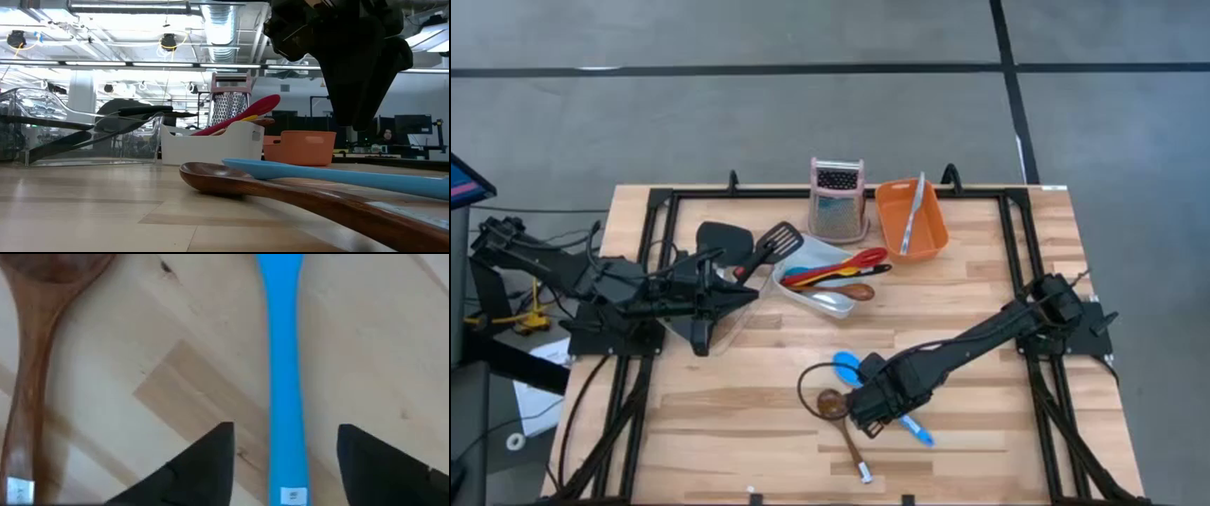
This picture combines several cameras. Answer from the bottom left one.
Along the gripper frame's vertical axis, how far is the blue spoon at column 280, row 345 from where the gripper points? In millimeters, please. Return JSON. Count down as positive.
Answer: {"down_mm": -18}
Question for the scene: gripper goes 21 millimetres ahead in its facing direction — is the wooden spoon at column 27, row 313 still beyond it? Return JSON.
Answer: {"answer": true}
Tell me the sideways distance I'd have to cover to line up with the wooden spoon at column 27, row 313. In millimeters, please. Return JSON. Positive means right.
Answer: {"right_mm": -107}
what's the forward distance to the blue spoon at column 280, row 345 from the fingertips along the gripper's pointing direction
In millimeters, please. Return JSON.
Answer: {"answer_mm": 42}
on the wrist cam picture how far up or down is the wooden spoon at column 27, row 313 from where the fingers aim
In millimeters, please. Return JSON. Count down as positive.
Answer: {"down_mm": -30}
